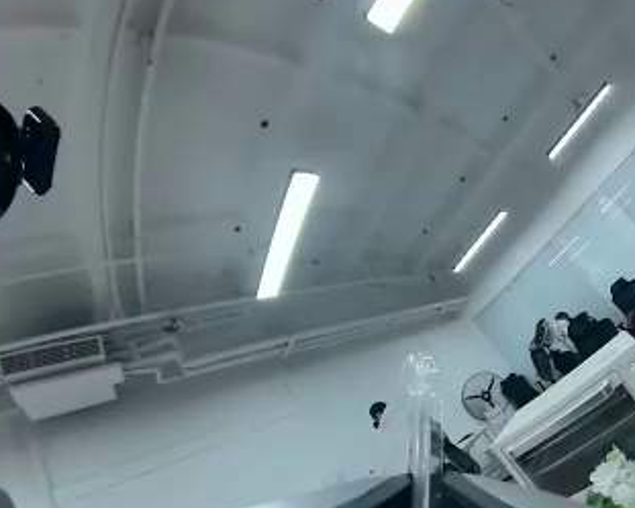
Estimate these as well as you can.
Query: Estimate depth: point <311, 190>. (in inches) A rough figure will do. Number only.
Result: 90
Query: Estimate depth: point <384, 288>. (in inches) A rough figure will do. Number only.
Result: 207
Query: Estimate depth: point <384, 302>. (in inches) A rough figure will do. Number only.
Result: 194
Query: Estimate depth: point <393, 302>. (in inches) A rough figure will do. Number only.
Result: 196
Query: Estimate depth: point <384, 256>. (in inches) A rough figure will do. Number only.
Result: 196
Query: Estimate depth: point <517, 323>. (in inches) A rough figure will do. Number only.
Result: 180
